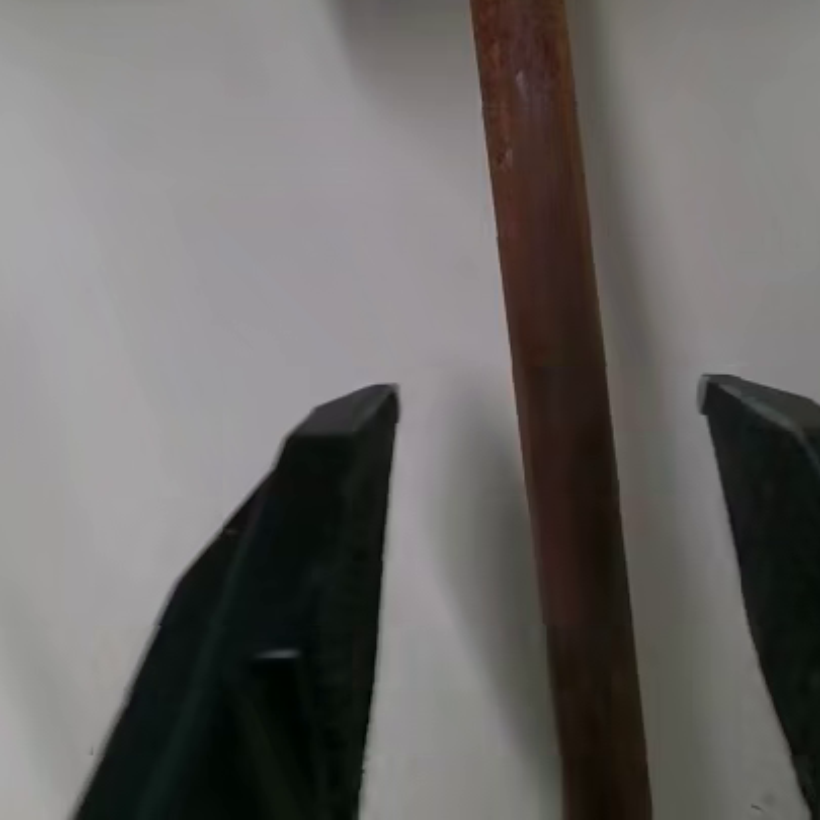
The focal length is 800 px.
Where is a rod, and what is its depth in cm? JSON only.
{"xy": [523, 112], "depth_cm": 10.1}
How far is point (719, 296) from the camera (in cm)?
13.3
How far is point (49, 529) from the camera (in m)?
0.134
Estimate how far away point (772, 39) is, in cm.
14.2
